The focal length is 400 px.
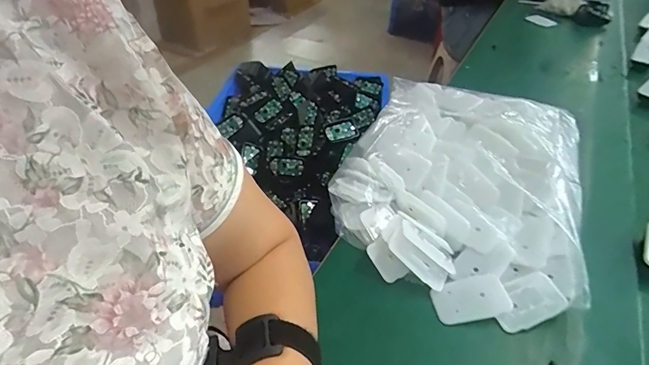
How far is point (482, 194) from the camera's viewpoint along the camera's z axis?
470 millimetres

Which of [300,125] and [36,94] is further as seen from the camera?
[300,125]

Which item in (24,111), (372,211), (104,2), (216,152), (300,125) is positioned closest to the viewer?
(24,111)

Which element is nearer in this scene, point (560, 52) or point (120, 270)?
point (120, 270)

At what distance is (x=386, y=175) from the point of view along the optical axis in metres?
0.470

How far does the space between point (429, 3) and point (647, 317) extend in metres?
2.020

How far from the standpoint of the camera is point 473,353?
1.171 feet

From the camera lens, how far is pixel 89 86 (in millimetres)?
195

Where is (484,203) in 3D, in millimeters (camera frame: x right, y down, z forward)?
(184, 24, 465)

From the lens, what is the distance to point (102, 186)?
0.598ft

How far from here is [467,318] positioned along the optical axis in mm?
380

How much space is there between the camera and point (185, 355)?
20.3 cm

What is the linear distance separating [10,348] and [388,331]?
0.974 feet

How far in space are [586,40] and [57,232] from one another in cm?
106.3

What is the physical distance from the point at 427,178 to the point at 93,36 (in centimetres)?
37.4

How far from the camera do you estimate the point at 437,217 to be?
1.440 ft

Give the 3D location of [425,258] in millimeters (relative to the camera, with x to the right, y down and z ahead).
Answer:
(101, 76, 402)

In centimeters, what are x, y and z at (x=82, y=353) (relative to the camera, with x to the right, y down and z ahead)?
(-10.5, 7.4, 17.5)

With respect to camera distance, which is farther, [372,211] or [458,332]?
[372,211]

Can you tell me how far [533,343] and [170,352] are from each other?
31.5 cm

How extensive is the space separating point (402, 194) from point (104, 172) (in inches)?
13.25

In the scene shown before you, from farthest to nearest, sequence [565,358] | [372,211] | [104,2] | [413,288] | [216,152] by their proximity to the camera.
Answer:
[372,211], [413,288], [565,358], [216,152], [104,2]

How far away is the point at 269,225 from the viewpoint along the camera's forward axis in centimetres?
33.5
